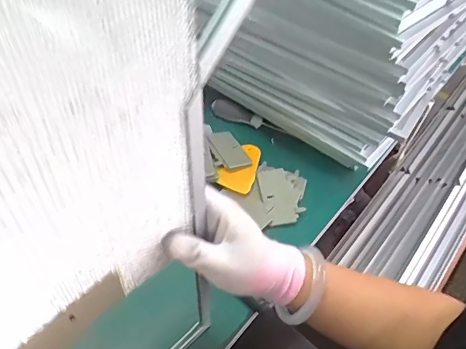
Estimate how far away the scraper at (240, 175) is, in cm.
64.9
